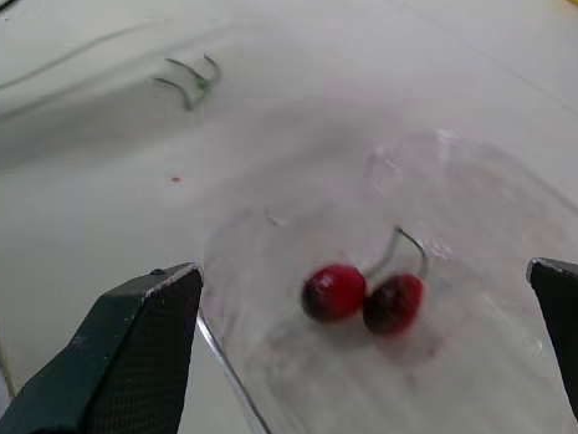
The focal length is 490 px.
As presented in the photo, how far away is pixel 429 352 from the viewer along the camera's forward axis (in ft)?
0.753

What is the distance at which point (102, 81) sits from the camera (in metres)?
0.398

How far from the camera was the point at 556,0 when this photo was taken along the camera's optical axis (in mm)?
447

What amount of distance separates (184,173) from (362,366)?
6.70 inches

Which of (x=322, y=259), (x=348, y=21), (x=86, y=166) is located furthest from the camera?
(x=348, y=21)

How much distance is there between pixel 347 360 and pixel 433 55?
0.275 metres

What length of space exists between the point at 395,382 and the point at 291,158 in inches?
6.32

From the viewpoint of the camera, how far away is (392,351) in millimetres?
231

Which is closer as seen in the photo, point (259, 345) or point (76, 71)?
point (259, 345)

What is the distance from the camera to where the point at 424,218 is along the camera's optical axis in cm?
28.0

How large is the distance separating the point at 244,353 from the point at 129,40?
313 millimetres

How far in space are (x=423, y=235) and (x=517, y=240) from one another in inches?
2.02

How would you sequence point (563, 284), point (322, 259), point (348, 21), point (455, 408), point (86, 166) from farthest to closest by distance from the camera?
point (348, 21) → point (86, 166) → point (322, 259) → point (455, 408) → point (563, 284)

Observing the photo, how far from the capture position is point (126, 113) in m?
0.369

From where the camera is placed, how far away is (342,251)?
0.888 ft

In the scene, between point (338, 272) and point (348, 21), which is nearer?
point (338, 272)

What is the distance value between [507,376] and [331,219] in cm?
12.6

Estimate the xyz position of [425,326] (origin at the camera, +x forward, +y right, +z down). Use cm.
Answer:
(23.8, 6.8, 5.4)

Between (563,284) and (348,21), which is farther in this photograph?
(348,21)

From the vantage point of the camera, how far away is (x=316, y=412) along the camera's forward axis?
0.708ft

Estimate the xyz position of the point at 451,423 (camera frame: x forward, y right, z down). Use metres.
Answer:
(0.208, 0.072, 0.091)

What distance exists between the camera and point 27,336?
0.256 meters

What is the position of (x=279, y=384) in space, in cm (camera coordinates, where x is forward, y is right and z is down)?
(22.5, -0.5, 7.8)
